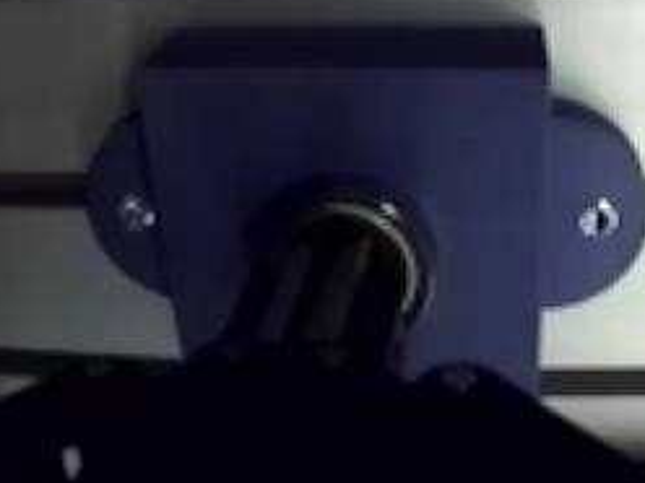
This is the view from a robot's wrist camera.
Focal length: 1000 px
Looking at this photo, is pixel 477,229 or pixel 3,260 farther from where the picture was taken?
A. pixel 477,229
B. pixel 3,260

B

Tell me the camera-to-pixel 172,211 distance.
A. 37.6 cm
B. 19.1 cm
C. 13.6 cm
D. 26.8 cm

B

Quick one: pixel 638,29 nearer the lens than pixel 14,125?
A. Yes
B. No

A

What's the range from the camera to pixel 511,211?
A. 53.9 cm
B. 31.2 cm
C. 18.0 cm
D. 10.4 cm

C

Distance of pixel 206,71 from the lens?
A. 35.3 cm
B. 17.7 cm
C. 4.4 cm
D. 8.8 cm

B

